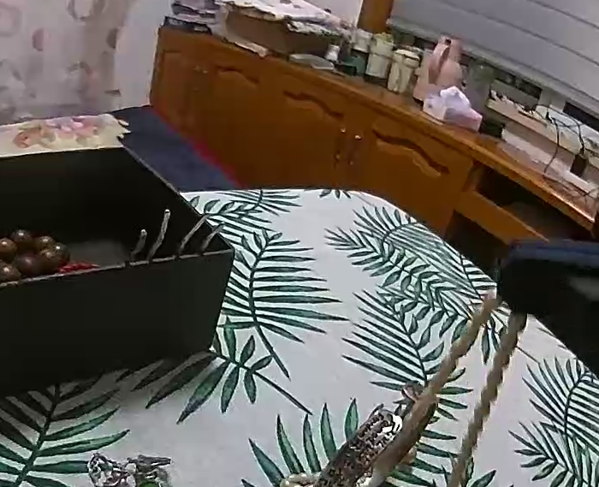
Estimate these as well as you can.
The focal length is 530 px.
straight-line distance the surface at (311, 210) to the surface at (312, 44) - 1.51 meters
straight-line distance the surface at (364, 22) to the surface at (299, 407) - 2.00 meters
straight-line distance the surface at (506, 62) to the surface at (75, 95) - 1.64 meters
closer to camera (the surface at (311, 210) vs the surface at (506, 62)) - the surface at (311, 210)
